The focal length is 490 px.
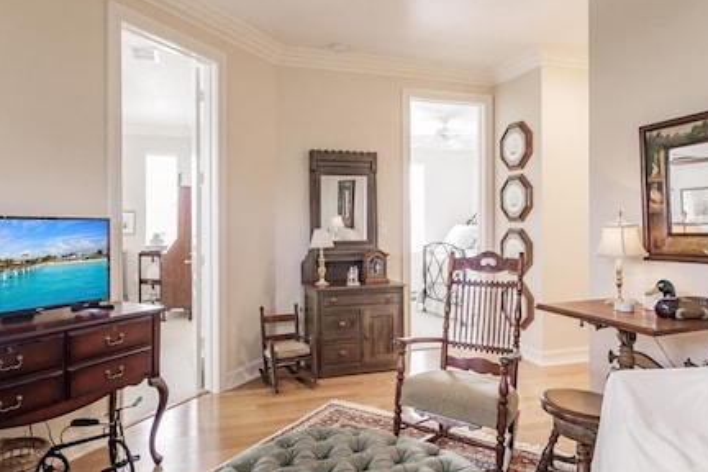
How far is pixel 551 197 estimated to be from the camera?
4.60 metres

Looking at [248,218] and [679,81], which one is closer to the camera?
[679,81]

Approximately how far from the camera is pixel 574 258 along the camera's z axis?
4699mm

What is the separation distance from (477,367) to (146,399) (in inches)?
101

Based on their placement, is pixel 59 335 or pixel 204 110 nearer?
pixel 59 335

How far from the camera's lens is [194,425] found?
329 centimetres

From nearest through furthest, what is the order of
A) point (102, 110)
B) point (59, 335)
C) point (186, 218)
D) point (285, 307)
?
1. point (59, 335)
2. point (102, 110)
3. point (285, 307)
4. point (186, 218)

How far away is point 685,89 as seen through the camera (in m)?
2.50

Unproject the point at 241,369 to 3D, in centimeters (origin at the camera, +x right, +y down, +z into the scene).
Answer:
(-95, 112, 417)

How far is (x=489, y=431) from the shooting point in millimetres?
3245

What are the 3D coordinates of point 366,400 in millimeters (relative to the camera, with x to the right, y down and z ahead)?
(85, 1227, 3753)

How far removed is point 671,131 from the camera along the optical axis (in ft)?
8.42

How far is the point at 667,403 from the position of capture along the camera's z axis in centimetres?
167

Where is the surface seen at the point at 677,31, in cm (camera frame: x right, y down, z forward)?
(166, -105, 251)

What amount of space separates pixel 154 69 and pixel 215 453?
382cm

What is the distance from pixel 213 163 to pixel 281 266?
46.5 inches

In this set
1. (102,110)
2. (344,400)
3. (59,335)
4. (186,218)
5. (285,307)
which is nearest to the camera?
(59,335)

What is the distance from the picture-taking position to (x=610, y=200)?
3001mm

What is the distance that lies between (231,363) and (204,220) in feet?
3.92

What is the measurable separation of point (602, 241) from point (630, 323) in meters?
0.60

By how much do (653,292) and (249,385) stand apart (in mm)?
2973

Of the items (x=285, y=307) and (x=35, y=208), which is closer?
(x=35, y=208)

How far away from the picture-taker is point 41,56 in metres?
2.56
